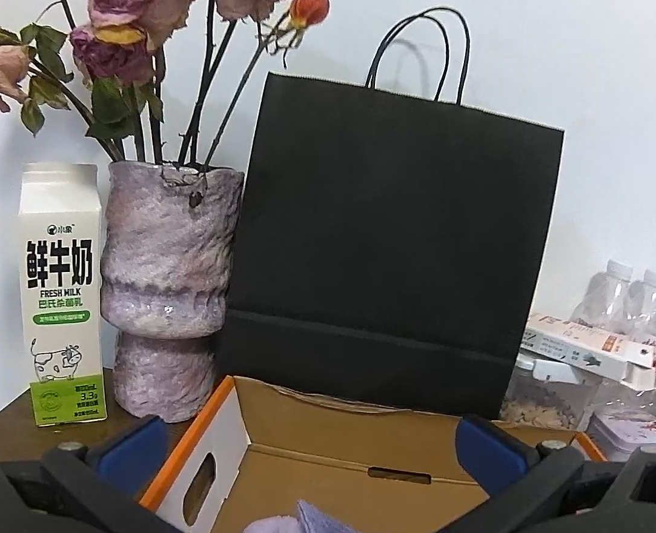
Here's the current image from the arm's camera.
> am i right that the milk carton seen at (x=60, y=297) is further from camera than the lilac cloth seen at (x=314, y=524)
Yes.
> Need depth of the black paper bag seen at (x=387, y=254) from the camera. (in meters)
0.366 meters.
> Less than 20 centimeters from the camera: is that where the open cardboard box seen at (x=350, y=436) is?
No.
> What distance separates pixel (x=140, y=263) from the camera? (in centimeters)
35.5 centimeters.
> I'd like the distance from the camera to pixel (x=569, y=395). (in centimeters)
39.2 centimeters.
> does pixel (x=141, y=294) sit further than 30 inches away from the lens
No.
